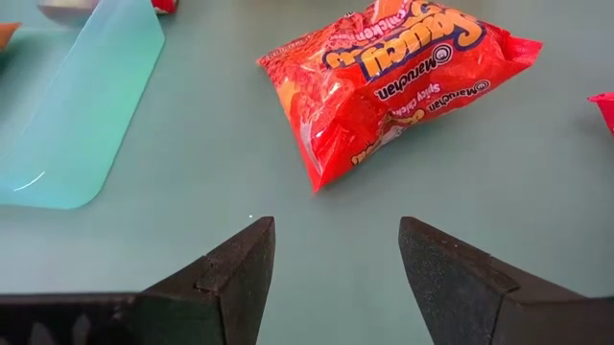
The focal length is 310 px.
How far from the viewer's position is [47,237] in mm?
196

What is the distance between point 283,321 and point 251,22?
235 millimetres

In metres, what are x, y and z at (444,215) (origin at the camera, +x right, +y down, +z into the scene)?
(0.079, 0.023, 0.182)

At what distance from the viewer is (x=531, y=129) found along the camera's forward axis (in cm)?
20.1

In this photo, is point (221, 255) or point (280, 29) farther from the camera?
point (280, 29)

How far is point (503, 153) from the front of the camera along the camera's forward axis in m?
0.196

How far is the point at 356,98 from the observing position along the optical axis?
166 millimetres

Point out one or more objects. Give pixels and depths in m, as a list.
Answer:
- red packet [398,78]: 0.163 m

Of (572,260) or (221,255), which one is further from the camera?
(572,260)

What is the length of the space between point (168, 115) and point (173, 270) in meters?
0.114

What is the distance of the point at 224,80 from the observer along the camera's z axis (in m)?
0.240

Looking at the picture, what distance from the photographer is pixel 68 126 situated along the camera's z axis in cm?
17.2

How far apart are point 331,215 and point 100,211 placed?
15.1 cm

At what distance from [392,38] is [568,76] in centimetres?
14.8

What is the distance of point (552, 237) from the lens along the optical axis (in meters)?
0.172

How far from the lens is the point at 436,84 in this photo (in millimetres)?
173

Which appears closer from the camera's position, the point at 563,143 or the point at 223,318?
the point at 223,318

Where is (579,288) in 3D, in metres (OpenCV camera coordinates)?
(0.141, 0.059, 0.160)
